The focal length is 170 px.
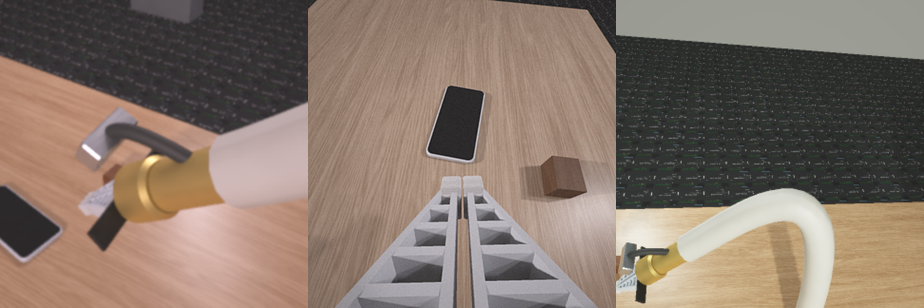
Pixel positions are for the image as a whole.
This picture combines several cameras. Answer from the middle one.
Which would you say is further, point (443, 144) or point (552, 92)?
point (552, 92)

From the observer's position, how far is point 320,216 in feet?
0.65

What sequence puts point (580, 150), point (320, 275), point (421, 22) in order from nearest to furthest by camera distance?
point (320, 275), point (580, 150), point (421, 22)

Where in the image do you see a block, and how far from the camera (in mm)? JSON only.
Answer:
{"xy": [562, 177], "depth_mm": 203}

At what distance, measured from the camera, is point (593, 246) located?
0.655 ft

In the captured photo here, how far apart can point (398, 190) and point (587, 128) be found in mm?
315

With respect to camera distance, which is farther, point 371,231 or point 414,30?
point 414,30

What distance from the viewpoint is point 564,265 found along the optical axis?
0.620ft

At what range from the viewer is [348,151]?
238 millimetres

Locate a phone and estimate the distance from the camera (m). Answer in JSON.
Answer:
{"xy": [457, 125], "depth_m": 0.261}

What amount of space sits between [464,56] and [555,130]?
240mm

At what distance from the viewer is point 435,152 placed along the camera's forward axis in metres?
0.24

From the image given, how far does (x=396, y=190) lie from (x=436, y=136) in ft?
0.30

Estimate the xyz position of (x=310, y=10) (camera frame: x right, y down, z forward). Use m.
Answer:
(-0.365, -0.347, 0.407)

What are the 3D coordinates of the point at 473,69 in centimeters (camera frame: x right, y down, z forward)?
(2.3, -16.9, 33.9)

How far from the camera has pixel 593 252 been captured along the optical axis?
197 millimetres

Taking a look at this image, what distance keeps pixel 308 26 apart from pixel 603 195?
0.65 metres

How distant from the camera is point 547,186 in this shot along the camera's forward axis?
219 mm

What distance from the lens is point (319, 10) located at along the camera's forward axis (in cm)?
40.8
